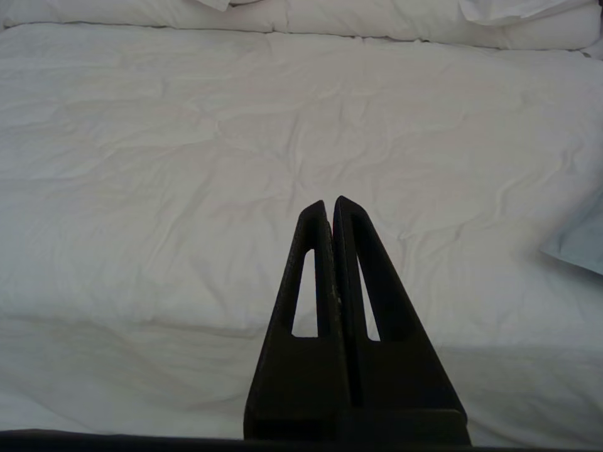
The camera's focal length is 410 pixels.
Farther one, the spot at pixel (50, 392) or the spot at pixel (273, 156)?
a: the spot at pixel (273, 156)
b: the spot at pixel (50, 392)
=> a
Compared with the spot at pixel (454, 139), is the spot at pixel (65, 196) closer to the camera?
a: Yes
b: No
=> a
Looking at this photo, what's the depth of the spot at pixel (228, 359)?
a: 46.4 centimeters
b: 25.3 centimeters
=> a
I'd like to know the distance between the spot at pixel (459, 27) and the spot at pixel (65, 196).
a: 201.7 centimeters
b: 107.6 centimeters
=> b
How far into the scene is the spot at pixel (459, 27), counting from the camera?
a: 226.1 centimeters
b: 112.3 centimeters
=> b
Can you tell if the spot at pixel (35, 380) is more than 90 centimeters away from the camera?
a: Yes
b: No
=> b
